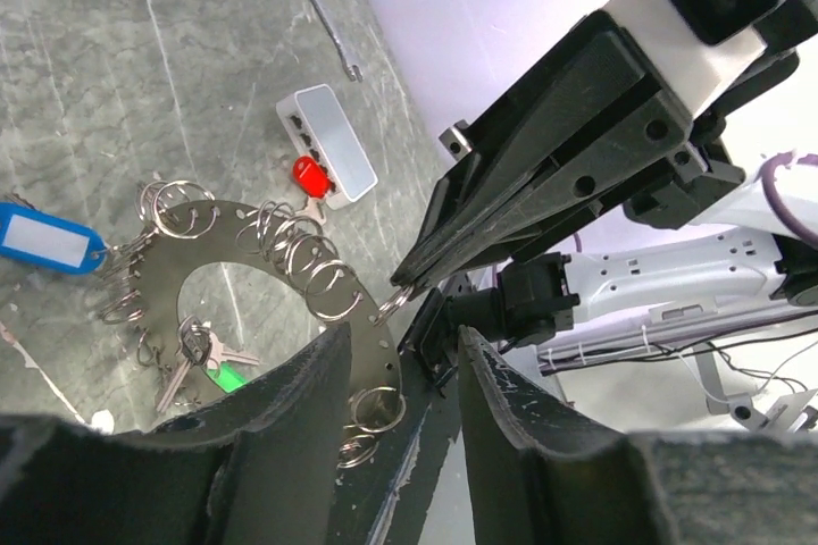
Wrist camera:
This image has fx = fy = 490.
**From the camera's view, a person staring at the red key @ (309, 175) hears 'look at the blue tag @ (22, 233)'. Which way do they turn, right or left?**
left

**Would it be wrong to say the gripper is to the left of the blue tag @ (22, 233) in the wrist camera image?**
yes

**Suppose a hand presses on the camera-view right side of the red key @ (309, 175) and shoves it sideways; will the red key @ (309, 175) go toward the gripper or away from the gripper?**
away from the gripper

